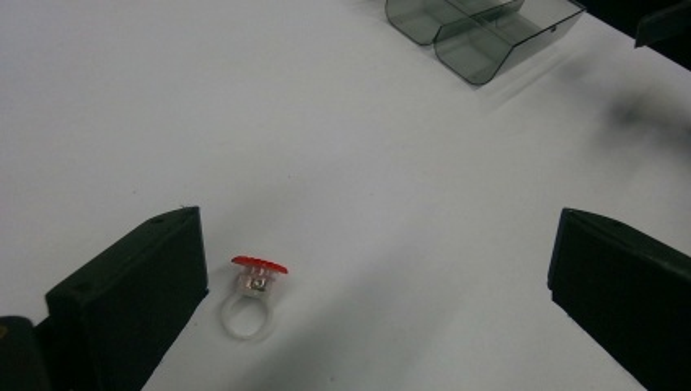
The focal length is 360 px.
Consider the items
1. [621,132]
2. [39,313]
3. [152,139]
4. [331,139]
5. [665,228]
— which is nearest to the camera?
[39,313]

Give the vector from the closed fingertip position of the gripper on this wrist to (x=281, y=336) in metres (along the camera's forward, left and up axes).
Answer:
(0.042, 0.038, -0.055)

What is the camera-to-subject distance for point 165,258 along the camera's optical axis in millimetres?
71

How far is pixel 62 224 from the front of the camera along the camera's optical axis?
159mm

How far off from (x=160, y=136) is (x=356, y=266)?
130 mm

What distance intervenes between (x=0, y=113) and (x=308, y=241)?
0.172m

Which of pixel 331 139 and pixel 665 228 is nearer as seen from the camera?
pixel 331 139

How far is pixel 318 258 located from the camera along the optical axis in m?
0.181

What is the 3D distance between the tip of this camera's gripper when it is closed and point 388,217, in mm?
94

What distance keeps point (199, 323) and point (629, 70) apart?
511 millimetres

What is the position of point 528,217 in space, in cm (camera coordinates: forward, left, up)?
(23.5, -12.2, -1.4)

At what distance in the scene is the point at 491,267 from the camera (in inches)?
8.04

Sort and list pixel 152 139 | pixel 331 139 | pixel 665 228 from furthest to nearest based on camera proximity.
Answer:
pixel 665 228 → pixel 331 139 → pixel 152 139

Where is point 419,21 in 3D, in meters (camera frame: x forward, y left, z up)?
(0.309, -0.065, 0.152)

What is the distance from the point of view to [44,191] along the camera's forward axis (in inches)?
6.47

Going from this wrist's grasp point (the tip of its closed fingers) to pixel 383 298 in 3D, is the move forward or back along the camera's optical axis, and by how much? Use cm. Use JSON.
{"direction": "forward", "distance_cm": 6.4}

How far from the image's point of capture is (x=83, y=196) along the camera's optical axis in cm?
16.8

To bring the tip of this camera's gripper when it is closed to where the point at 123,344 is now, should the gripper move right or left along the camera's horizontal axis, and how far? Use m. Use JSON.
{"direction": "left", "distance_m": 0.048}

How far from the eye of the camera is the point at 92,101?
198mm

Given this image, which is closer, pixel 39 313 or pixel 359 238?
pixel 39 313

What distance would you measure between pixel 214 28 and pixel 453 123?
19.3 cm

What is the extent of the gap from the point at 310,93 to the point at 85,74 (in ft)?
0.446

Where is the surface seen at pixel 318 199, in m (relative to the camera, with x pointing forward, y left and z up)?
(0.200, 0.015, -0.002)

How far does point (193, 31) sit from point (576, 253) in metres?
0.273

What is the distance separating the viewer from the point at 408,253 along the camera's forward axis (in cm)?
19.6

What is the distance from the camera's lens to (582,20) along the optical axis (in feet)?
1.509

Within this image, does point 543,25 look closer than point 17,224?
No
